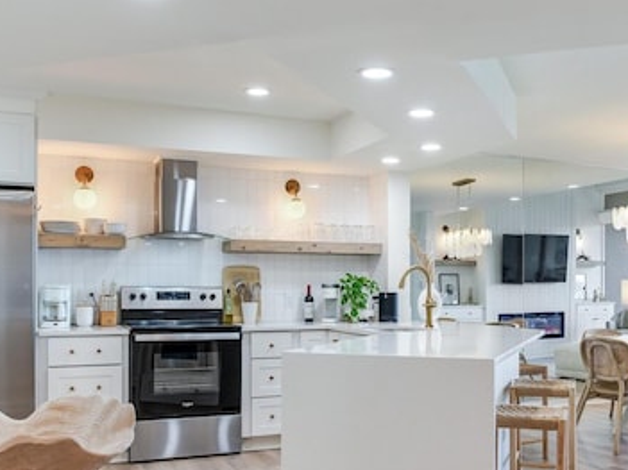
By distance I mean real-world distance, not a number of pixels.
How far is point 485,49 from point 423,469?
68.1 inches

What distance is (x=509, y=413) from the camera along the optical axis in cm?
290

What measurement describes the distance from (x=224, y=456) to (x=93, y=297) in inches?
58.1

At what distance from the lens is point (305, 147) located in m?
5.24

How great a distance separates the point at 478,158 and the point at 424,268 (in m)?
3.31

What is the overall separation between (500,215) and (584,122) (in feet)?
7.76

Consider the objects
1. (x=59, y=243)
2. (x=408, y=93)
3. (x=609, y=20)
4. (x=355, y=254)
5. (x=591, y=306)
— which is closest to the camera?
(x=609, y=20)

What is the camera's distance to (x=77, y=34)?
280 cm

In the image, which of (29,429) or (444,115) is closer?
(29,429)

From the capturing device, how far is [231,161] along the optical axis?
535 centimetres

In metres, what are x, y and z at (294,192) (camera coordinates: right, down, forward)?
(-0.16, -0.34, 5.71)

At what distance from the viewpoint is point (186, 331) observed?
468 centimetres

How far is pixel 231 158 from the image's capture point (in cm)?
522

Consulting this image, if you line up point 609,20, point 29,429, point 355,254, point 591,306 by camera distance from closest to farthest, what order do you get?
point 29,429
point 609,20
point 355,254
point 591,306

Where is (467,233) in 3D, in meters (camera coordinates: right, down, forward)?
(1.62, -0.01, 7.33)

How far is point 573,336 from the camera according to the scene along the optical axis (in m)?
7.94

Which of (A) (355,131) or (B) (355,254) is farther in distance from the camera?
(B) (355,254)

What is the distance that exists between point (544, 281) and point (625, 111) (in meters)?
3.21

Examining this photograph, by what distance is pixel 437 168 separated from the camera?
673 centimetres

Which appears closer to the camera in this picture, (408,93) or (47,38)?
(47,38)

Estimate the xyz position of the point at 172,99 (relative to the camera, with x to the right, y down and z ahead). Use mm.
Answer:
(-929, -890, 4721)

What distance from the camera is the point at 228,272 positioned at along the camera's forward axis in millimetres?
5495

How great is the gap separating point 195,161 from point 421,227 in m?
2.83
